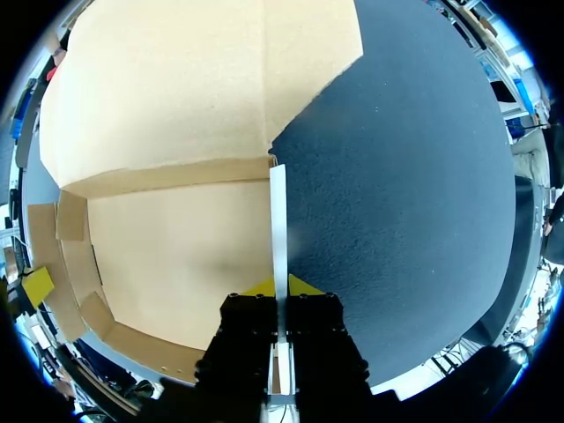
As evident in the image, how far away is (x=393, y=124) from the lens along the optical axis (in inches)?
4.25

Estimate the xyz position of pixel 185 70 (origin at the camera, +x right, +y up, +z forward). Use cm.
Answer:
(-7.8, 11.2, 9.8)

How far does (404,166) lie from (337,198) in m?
0.060

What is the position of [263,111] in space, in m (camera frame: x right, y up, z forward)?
(-0.013, 0.064, 0.105)

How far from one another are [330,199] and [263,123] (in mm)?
63

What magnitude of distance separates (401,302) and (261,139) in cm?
16.4

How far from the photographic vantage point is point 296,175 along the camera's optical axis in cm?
10.9

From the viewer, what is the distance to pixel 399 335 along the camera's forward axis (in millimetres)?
122

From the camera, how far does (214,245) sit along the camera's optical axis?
10.9cm

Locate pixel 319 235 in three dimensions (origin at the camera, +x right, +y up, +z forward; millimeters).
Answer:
(22, -14, 112)

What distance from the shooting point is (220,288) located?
11.1 centimetres

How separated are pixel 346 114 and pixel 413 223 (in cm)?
9.2

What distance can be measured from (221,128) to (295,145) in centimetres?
4.9

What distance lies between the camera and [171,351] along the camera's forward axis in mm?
105

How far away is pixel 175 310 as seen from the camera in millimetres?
112

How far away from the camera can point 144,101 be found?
98 millimetres

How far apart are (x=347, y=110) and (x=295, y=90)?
3.7 cm

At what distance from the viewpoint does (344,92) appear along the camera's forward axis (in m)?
0.105
